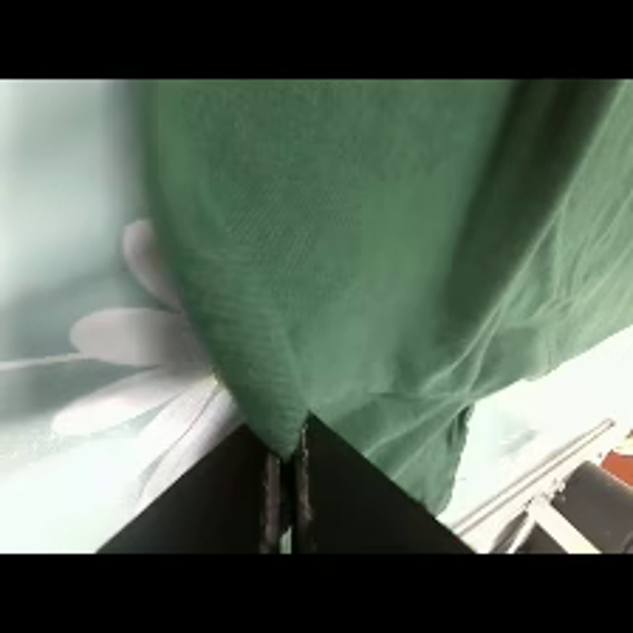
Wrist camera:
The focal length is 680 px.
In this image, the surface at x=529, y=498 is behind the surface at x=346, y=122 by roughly 434 millimetres.
